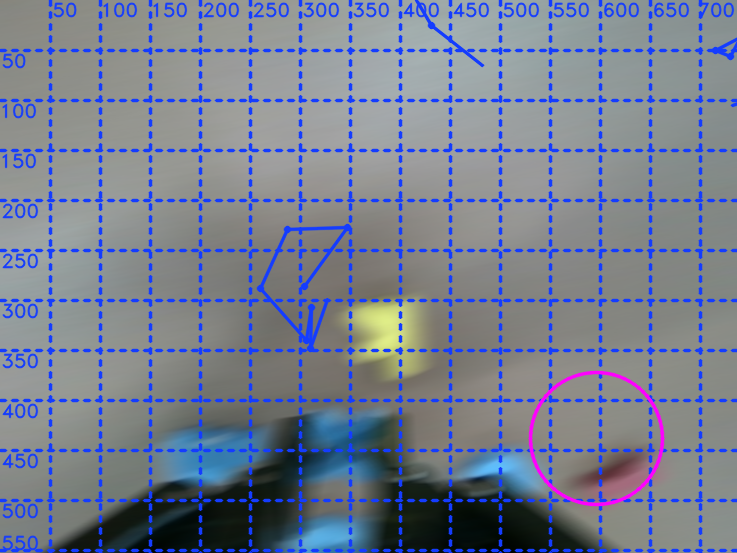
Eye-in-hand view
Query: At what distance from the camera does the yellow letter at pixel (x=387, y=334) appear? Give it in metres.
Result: ~0.182 m.
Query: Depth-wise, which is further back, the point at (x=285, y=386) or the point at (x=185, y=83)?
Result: The point at (x=285, y=386).
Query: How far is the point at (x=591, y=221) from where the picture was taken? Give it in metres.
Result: ~0.181 m.
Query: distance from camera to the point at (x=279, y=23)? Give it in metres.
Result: ~0.159 m.
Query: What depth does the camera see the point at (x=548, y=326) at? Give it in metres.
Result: ~0.192 m.
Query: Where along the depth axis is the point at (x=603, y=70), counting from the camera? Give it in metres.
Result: ~0.167 m.
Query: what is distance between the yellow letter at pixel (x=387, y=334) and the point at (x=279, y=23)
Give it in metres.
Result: ~0.123 m.
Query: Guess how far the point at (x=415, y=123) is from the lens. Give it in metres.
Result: ~0.169 m.
